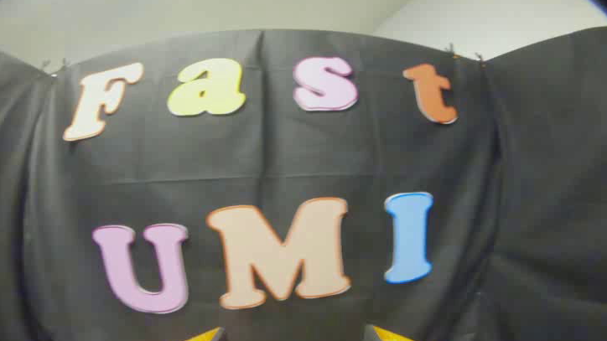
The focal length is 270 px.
Depth of the spot at pixel (87, 286) from the viewer? Report lengths in cm.

57.6

Distance of the spot at pixel (161, 89) from the lens? Report lengths in cm.

77.7

how far between the spot at pixel (161, 89) and the spot at pixel (87, 286)
Report lengths in cm.

75.2

So is the spot at pixel (438, 261) further from the camera than 200 cm, would you say? (Y/N)

N

depth from camera for the spot at pixel (193, 284)
Report lengths in cm.

62.6

